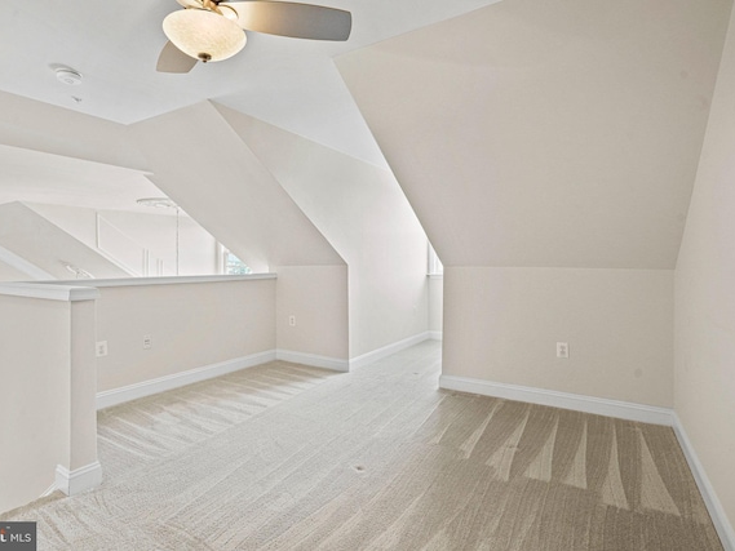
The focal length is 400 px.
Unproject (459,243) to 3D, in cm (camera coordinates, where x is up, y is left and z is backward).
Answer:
(28, -78, -345)

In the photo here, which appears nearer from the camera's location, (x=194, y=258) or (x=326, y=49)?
(x=326, y=49)

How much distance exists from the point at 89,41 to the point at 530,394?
3.82 metres

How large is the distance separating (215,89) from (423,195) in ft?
5.55

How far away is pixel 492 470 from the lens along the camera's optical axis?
2.27 meters

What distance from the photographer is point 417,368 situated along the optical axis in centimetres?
441

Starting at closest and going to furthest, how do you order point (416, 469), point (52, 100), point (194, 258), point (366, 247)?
1. point (416, 469)
2. point (52, 100)
3. point (366, 247)
4. point (194, 258)

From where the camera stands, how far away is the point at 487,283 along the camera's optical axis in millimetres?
3545

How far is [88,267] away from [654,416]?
7.59 meters

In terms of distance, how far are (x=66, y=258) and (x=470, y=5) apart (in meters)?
6.88

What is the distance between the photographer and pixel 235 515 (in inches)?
72.8

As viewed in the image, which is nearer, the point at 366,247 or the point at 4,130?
the point at 4,130

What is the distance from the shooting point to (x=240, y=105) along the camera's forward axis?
3096 mm

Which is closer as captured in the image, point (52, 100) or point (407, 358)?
point (52, 100)

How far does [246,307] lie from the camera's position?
14.5 feet

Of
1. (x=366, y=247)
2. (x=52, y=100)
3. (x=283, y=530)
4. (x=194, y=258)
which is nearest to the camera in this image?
(x=283, y=530)

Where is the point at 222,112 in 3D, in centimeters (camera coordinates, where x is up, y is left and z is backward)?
(126, 112, -311)

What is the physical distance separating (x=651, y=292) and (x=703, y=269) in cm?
83

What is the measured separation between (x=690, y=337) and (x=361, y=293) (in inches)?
114

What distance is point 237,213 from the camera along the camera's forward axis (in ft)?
13.9

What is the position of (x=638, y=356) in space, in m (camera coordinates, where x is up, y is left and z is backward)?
(-0.59, -1.97, -2.97)

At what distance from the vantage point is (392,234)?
5175mm

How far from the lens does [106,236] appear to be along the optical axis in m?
6.52
